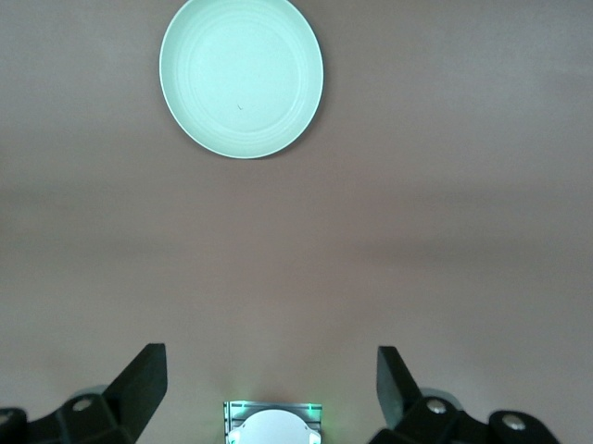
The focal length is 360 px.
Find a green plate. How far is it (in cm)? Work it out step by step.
Location: (242, 64)
Endpoints: (160, 79), (322, 79)
Size in the image = 322 - 160 = 162 px
Real size ~ 22.6 cm
Distance = focal length * real size / size in the image = 360 * 22.6 / 162 = 50.2 cm
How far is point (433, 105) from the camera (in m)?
0.527
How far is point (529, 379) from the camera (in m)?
0.685
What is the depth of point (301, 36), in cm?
48.8
